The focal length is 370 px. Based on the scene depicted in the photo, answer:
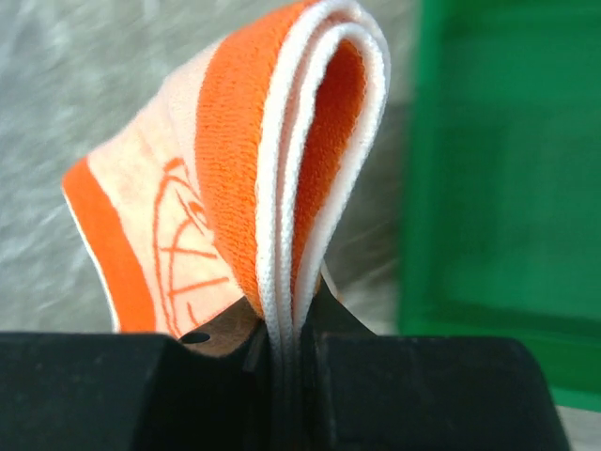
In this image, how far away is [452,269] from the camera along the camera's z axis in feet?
0.860

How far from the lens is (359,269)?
11.33 inches

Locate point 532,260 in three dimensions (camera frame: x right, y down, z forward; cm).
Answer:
(15.1, 2.5, 24.6)

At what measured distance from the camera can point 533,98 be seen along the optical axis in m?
0.233

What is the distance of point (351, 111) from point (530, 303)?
0.732 feet

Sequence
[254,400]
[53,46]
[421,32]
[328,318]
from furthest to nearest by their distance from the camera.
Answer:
[53,46], [421,32], [328,318], [254,400]

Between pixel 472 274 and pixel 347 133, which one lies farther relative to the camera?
pixel 472 274

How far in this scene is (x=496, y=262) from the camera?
0.253 m

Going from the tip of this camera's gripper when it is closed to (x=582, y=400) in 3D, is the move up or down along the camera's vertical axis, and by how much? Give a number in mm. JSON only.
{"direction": "down", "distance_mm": 82}

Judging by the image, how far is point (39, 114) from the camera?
1.172 feet

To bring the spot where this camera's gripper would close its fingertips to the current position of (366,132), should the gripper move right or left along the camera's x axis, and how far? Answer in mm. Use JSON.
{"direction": "right", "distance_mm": 21}

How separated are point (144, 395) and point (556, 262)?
27.7 cm

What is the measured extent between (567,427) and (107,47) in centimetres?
47.7

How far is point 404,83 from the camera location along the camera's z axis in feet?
0.852

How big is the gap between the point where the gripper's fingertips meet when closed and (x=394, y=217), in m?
0.145

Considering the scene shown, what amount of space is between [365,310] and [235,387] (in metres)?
0.252

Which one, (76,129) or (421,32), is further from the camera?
(76,129)

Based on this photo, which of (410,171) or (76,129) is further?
(76,129)

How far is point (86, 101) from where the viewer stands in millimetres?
339

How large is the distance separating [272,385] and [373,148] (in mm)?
218

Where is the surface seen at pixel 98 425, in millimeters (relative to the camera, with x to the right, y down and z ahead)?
(-17, 16, 29)

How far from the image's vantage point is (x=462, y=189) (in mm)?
253

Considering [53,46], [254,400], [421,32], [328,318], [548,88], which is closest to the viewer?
[254,400]

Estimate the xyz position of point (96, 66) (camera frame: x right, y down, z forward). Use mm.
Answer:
(-192, -143, 331)

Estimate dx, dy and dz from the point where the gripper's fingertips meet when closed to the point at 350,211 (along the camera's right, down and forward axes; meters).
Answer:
(0.038, -0.028, 0.135)

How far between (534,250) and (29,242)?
0.467 meters

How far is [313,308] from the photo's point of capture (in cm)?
9.4
